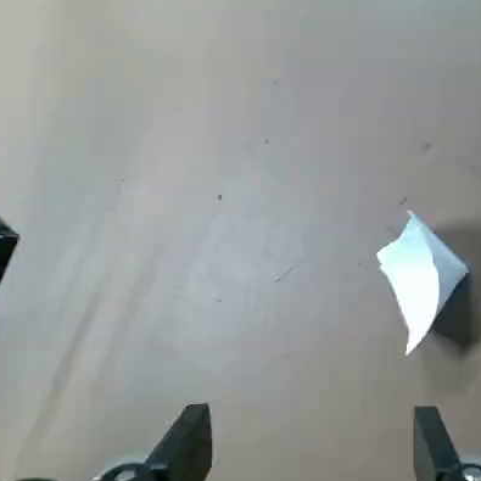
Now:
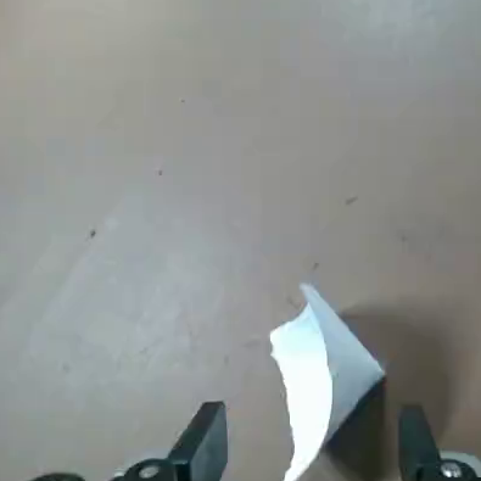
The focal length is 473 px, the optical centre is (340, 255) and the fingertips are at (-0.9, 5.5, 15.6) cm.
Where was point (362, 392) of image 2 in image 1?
[454, 284]
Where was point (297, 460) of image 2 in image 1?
[413, 335]
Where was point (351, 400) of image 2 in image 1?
[447, 290]
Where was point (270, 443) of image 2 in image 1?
[388, 330]
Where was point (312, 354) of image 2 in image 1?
[419, 262]
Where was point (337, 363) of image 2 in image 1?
[439, 262]
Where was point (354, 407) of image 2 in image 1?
[449, 296]
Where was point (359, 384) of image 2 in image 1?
[452, 278]
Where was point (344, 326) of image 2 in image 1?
[437, 239]
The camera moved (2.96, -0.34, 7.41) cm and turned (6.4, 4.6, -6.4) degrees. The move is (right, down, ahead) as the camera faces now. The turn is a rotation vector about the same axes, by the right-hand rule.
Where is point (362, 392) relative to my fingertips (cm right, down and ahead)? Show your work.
In image 1: (454, 284)
Lens distortion: small
Without the rotation = (454, 284) rotated by (-6.4, -4.6, 6.4) degrees = (409, 347)
Disparity in x = 409 - 362 = 47 px
Pixels from centre = 409 - 340 = 69 px
Depth = (focal length * move right - pixels from centre * move ahead) / disparity = (473 * 2.96 - 69 * 7.41) / 47 = (1400.08 - 511.29) / 47 = 888.79 / 47 = 18.9 cm
Right of the camera = (x - centre x) * depth / focal length = (362 - 340) * 18.9 / 473 = 0.9 cm
Down from the camera = (y - centre y) * depth / focal length = (392 - 255) * 18.9 / 473 = 5.5 cm
Offset = (right, down, depth) - fingertips = (0.9, 5.5, 18.9) - (-0.9, 5.5, 15.6) = (1.8, 0.0, 3.3) cm
Would the fingertips close on that exact spot? no
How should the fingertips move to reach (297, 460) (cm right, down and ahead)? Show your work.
In image 1: (413, 335)
Lens distortion: small
Without the rotation = (413, 335) rotated by (-6.4, -4.6, 6.4) degrees = (363, 395)
Disparity in x = 363 - 297 = 66 px
Pixels from centre = 363 - 340 = 23 px
Depth = (focal length * move right - pixels from centre * move ahead) / disparity = (473 * 2.96 - 23 * 7.41) / 66 = (1400.08 - 170.43) / 66 = 1229.65 / 66 = 18.6 cm
Right of the camera = (x - centre x) * depth / focal length = (297 - 340) * 18.6 / 473 = -1.7 cm
Down from the camera = (y - centre y) * depth / focal length = (460 - 255) * 18.6 / 473 = 8.1 cm
Offset = (right, down, depth) - fingertips = (-1.7, 8.1, 18.6) - (-0.9, 5.5, 15.6) = (-0.8, 2.6, 3.0) cm
Would the fingertips close on that exact spot? no
